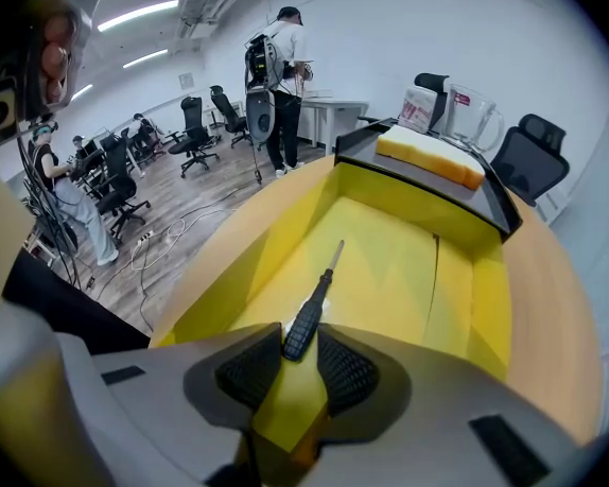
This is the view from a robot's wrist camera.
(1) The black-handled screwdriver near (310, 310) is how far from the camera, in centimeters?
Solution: Close to 11.4 cm.
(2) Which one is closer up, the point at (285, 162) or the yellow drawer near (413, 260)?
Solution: The yellow drawer near (413, 260) is closest.
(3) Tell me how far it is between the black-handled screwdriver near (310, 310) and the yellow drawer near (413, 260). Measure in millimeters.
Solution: Approximately 111 mm.
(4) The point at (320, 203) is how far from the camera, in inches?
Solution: 6.6 in or so.
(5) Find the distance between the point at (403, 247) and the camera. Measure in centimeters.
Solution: Looks like 14.9 cm.
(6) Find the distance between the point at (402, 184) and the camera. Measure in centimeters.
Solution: Somewhere near 14.4 cm.
